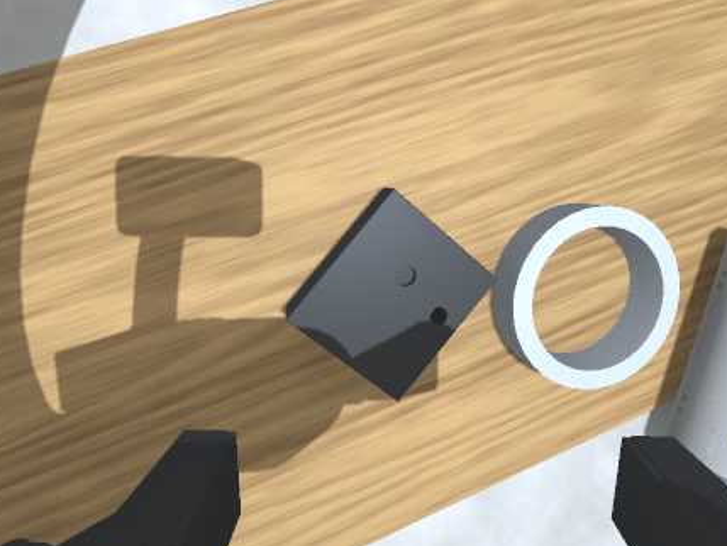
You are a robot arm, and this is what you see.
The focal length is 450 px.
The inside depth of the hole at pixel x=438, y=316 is 17mm.
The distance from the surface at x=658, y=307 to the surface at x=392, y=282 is 147mm.
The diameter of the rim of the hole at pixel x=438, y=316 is 9mm.
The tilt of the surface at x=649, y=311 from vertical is 1°.
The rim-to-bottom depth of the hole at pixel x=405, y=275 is 4mm.
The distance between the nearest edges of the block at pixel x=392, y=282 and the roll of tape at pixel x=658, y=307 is 9mm.
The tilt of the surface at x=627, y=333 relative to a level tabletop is 90°.
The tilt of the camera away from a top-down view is 16°.
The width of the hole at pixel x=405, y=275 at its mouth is 10mm.
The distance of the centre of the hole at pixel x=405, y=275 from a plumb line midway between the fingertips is 30mm.
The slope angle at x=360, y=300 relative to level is 0°.
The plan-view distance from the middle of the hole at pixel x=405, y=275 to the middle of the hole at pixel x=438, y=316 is 26mm.
